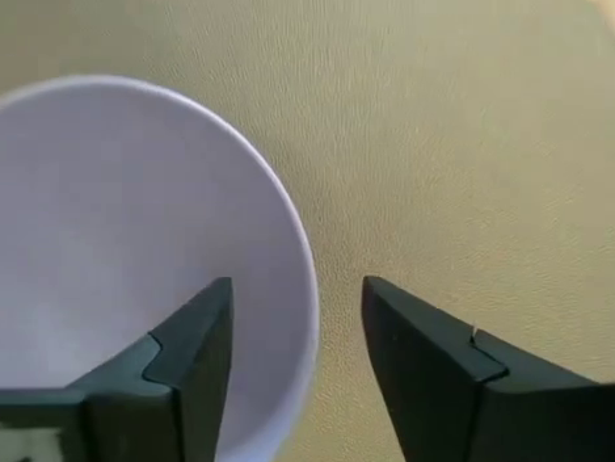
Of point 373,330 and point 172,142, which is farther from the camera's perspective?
point 172,142

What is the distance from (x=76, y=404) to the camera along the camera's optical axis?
0.108 ft

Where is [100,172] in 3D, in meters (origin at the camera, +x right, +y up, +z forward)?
(-0.083, 0.023, 0.164)

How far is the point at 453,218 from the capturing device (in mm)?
207

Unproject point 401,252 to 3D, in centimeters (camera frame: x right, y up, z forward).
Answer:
(4.4, -1.0, 20.7)

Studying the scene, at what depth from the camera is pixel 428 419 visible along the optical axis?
81 millimetres

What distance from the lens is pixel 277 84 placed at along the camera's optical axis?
0.692ft

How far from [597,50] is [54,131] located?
0.787 ft

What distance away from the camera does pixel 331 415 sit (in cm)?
20.3

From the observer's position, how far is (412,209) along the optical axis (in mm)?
208

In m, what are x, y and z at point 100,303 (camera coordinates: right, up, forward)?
(-0.098, -0.034, 0.194)

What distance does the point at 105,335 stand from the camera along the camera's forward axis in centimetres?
19.3

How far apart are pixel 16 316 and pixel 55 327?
0.019 m

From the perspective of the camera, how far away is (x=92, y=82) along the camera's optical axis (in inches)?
5.25

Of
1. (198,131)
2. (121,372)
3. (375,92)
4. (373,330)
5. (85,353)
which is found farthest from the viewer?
(375,92)

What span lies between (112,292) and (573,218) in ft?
0.712

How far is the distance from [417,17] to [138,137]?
14.8 centimetres

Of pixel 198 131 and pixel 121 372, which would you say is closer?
pixel 121 372

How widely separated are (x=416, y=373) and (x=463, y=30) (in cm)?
18.5

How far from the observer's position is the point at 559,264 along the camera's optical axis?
0.677 ft

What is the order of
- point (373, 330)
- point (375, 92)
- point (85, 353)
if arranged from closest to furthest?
point (373, 330)
point (85, 353)
point (375, 92)

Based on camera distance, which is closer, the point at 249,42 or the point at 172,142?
the point at 172,142

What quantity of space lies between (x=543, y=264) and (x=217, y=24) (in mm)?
195
